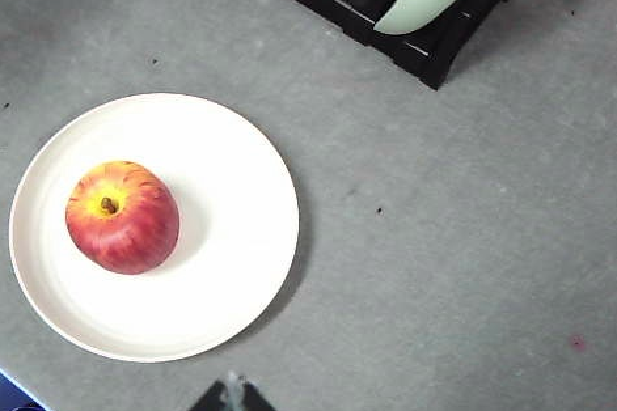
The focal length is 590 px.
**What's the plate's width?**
20.2 cm

